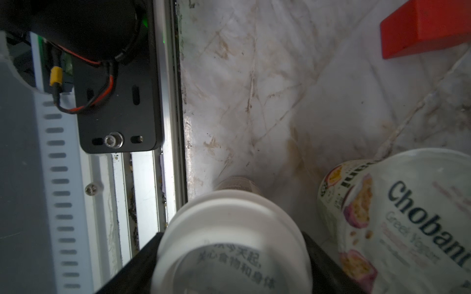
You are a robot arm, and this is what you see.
<question>Treating the image as a 2D array with row 0 at the bottom, is the Chobani cup near 408,224 in a higher-numbered row than the metal rail near 169,76?</question>
<answer>no</answer>
<question>If a level laser beam moves downward across the image from its top, which of the metal rail near 169,76 or the Chobani cup near 408,224 does it cross first?</question>
<answer>the metal rail</answer>
<question>If this image had been mistakenly mirrored left-to-right, on which side of the Chobani cup near 408,224 would the metal rail near 169,76 appear, left or right?</question>
<answer>right</answer>
<question>Scanning the image column by column from right to left, which do you reach first, the Chobani cup near 408,224 or the metal rail near 169,76?</question>
<answer>the Chobani cup</answer>
